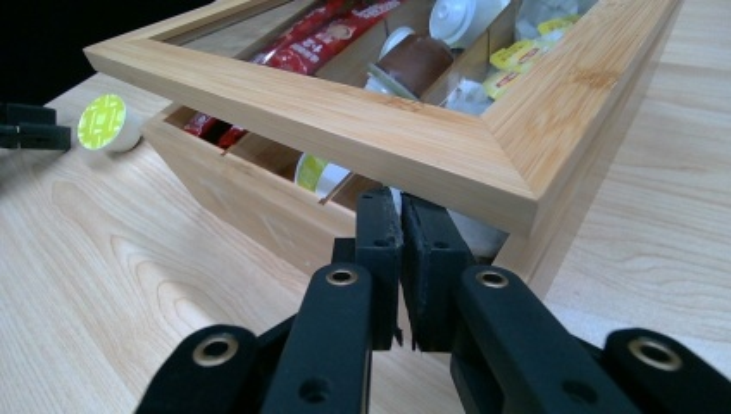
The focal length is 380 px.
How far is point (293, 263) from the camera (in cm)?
21.5
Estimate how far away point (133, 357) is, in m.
0.208
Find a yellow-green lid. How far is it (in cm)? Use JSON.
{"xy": [106, 112], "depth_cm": 34.0}
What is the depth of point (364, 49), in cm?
23.8
